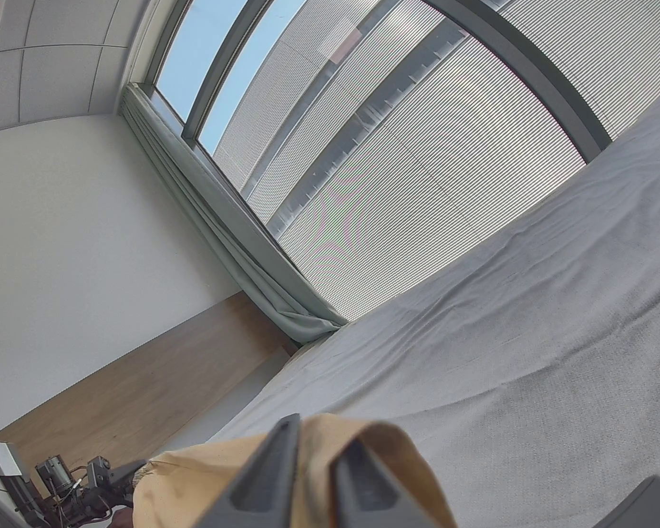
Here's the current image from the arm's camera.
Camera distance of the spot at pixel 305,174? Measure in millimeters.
1153
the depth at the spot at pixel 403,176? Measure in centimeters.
95
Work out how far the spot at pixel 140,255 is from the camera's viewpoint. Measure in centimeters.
108
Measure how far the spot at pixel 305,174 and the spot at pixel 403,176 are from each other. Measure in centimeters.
46
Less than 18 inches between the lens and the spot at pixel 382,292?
no
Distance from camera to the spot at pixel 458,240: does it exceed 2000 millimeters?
no
